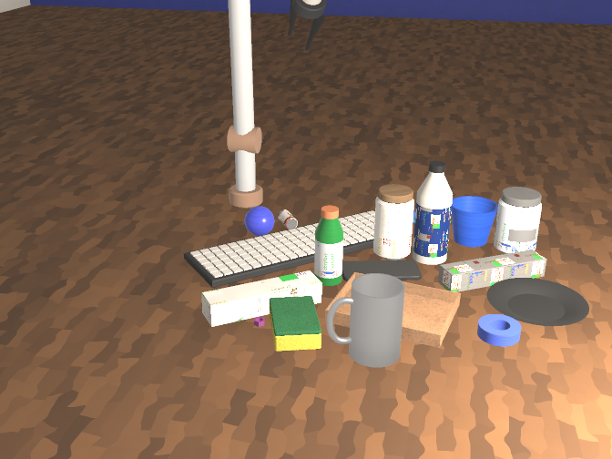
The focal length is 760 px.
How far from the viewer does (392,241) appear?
1404 mm

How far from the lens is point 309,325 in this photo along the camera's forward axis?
1.143 metres

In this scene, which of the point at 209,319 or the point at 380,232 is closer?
the point at 209,319

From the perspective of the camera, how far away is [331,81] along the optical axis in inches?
108.13

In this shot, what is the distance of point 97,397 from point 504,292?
0.689 metres

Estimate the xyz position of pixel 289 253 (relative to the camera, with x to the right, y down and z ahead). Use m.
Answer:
(-0.031, 0.045, 1.410)

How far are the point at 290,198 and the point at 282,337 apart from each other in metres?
0.618

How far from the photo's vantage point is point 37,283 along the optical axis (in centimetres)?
132.2

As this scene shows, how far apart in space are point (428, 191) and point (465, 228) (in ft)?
0.488

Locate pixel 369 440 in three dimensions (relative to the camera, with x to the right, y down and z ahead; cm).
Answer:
(8.0, 26.6, 95.8)

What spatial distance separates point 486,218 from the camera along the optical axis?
144.8 cm

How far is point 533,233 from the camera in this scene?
1429mm

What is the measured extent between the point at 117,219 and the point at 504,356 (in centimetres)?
85.0

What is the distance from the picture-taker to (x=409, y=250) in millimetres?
1431

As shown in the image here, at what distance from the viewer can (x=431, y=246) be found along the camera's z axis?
1.395 m

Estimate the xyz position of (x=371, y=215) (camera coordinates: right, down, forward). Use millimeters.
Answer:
(136, -29, 1581)

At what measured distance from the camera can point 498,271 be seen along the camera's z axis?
4.361ft

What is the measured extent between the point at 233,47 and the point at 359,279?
2.064 ft

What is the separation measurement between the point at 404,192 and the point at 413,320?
0.888ft
